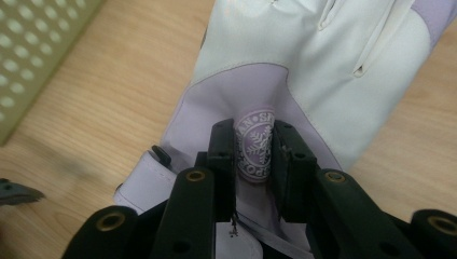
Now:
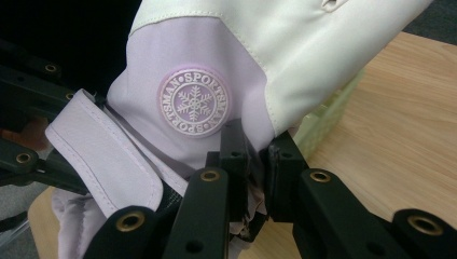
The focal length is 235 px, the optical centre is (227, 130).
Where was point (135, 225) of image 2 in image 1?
on the gripper
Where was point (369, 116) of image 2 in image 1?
out of view
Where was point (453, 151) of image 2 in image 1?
out of view
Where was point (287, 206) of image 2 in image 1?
on the gripper
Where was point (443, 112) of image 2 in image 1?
out of view
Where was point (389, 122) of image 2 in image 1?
out of view
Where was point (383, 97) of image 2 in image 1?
out of view
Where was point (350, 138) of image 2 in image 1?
out of view
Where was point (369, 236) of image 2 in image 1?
on the gripper
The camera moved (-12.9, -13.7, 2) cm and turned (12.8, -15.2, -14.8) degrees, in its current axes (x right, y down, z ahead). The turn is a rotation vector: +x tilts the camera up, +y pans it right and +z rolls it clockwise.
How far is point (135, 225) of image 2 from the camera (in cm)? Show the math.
Same point in image 1: it moves with the camera, so can't triangulate
Depth ≈ 5.3 cm
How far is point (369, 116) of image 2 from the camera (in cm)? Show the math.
Same point in image 1: out of view, so can't triangulate
Depth ≈ 30.1 cm
